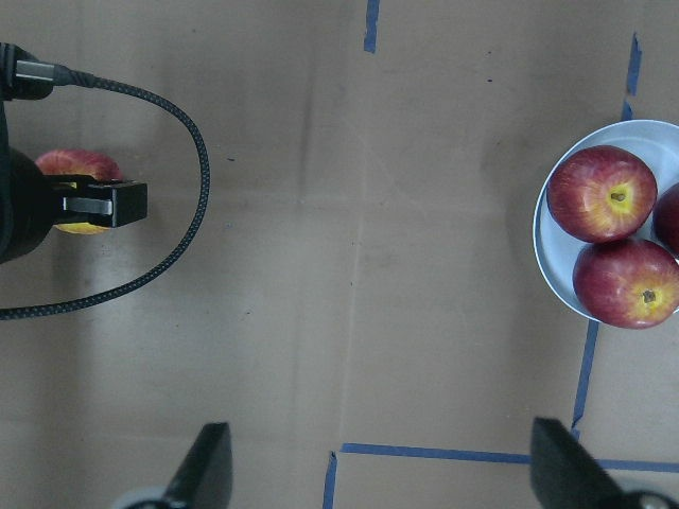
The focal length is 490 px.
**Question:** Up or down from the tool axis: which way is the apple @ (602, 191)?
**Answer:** Up.

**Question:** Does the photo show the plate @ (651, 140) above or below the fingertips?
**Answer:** Above.

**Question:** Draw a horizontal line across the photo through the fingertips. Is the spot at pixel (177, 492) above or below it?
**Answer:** Below.

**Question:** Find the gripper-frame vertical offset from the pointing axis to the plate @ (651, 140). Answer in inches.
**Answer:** Up by 5.0 in.

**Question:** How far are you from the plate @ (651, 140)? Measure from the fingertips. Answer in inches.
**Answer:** 16.5 in.

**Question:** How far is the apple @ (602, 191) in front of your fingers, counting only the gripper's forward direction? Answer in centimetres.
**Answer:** 23.4 cm.

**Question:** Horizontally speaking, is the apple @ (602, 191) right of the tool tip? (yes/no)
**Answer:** Yes.

